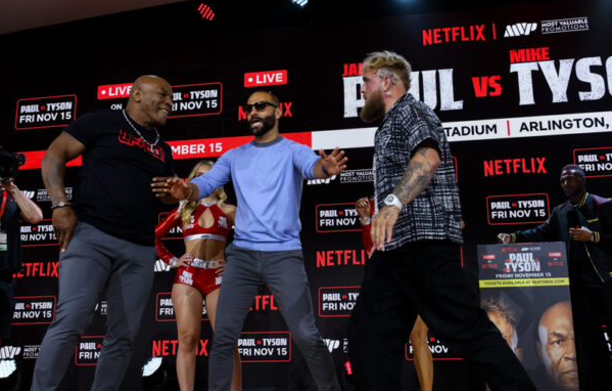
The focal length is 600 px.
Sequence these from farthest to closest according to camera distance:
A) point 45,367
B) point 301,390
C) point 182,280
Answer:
point 301,390, point 182,280, point 45,367

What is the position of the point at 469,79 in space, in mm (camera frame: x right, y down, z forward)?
(1547, -1098, 5790)

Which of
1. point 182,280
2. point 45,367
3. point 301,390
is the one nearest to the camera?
point 45,367

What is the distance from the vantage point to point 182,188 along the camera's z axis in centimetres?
288

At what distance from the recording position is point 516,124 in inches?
221

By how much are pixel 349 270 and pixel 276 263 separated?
255cm

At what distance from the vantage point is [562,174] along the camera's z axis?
5081 millimetres

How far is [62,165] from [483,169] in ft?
12.9

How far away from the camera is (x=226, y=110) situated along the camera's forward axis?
6070mm

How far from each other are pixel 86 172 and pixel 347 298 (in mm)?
3171

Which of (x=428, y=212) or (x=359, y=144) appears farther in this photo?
(x=359, y=144)

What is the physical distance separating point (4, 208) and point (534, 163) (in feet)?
14.6

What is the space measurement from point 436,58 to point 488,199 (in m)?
1.46

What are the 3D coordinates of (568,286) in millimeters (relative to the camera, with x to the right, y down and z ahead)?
(1861, 643, 4337)

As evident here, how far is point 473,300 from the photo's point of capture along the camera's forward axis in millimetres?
2395

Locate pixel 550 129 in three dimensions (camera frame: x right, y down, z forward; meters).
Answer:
(2.21, -0.60, 5.56)

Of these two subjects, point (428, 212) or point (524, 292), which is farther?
point (524, 292)

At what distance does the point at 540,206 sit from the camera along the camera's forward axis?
541 cm

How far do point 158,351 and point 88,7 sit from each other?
12.3 feet

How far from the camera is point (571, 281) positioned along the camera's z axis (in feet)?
16.5

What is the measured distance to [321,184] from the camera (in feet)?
18.8

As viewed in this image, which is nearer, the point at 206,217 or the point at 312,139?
the point at 206,217

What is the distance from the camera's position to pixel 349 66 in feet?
19.7
